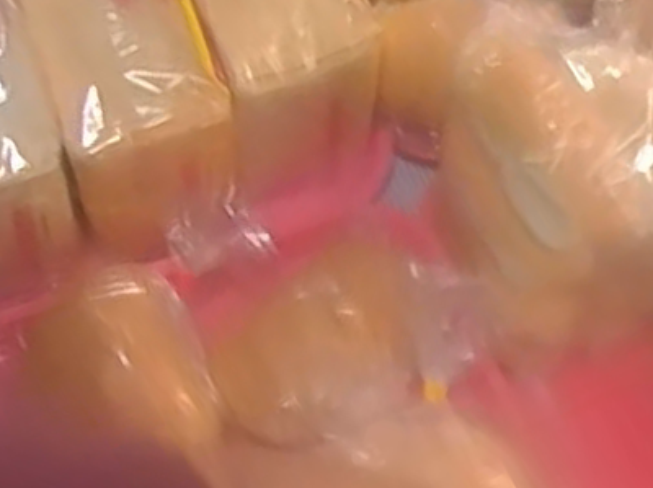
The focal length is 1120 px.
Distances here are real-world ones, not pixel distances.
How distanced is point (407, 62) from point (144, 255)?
19.9cm

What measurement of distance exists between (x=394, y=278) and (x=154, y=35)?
7.43 inches

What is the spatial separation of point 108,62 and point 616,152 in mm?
282

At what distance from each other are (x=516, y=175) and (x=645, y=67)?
8.5cm

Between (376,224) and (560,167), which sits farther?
(376,224)

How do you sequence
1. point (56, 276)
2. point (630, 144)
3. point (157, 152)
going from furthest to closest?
1. point (56, 276)
2. point (157, 152)
3. point (630, 144)

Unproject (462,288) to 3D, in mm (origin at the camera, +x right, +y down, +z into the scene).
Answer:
(75, 24, 609)

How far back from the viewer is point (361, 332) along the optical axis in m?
0.61

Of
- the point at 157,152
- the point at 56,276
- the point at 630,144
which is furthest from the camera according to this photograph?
the point at 56,276

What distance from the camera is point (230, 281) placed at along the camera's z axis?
67.3 cm

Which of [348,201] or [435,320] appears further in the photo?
[348,201]

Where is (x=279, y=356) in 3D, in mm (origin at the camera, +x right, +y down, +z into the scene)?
(-25, 62, 609)

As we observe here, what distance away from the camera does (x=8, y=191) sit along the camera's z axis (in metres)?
0.59

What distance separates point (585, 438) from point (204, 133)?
0.983 feet

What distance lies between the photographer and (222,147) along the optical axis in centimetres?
63.0

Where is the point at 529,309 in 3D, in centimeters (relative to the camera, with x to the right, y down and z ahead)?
(11.1, 3.6, 60.9)

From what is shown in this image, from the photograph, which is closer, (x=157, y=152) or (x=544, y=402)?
(x=157, y=152)

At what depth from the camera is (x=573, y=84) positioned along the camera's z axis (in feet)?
1.80

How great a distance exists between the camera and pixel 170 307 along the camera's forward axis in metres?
0.62

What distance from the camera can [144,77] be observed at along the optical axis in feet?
2.04

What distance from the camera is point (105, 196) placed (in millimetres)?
626

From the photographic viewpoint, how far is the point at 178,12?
2.059 feet

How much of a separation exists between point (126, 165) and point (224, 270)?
9.7cm
